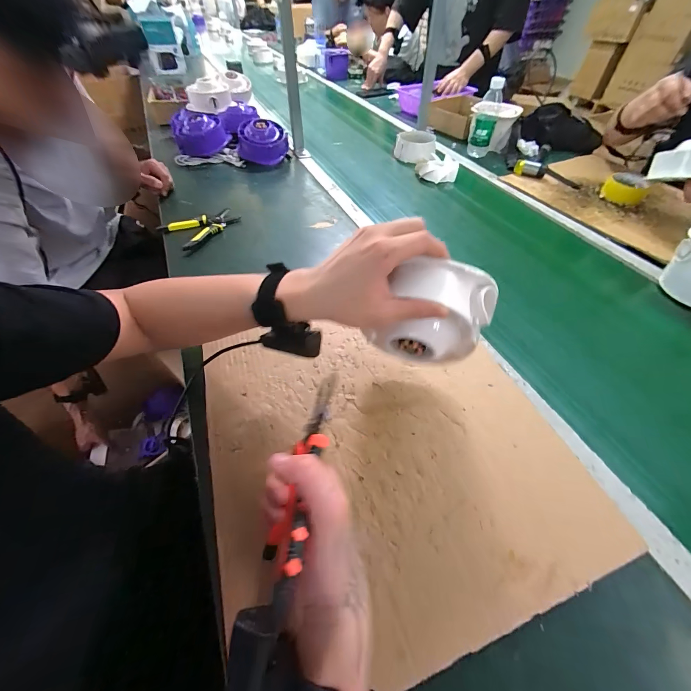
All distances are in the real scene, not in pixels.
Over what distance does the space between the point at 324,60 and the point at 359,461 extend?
2132 millimetres

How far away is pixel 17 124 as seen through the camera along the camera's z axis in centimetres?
46.0

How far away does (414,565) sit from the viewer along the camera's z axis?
0.290 meters

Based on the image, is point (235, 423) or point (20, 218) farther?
point (20, 218)

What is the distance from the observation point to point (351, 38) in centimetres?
190.3

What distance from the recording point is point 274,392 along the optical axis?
410 mm

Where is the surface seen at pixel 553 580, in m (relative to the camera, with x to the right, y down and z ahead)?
(0.188, 0.213, 0.280)

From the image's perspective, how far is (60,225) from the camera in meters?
0.650

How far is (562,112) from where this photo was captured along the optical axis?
973 mm

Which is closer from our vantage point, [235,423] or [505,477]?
[505,477]

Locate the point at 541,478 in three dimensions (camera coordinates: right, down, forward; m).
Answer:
(0.215, 0.146, 0.339)

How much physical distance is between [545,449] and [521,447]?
26 millimetres

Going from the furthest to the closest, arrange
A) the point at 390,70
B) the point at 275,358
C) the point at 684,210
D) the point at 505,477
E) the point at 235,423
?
the point at 390,70, the point at 684,210, the point at 275,358, the point at 235,423, the point at 505,477

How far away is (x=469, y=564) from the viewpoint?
0.290 m

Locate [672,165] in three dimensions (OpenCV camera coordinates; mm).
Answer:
(647, -355, 610)

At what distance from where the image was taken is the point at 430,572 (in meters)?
0.287

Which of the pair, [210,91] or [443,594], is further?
[210,91]

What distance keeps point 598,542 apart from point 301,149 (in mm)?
1102

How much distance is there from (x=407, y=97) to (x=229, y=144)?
0.855 m

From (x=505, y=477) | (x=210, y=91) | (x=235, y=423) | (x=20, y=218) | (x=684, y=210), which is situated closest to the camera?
(x=505, y=477)

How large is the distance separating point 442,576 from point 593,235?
0.747 metres

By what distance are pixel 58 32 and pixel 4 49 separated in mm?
80

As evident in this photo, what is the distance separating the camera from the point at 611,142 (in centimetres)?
91.3
